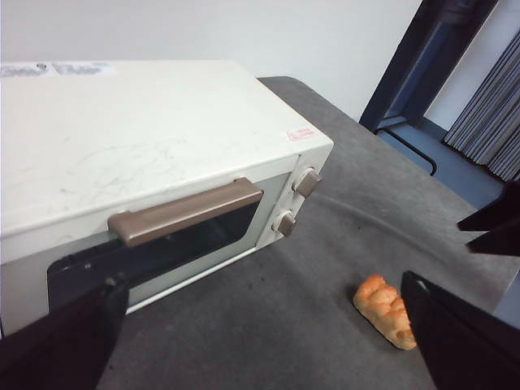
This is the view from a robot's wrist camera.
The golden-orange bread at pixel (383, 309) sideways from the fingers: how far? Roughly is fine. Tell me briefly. 16 centimetres right, approximately.
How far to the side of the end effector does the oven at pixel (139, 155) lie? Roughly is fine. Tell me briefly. My estimate is 11 centimetres left.
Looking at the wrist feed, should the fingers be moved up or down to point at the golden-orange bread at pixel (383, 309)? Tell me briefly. Down from the camera's view.
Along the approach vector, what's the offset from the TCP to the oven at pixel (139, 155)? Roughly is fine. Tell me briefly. Looks like 19 centimetres.
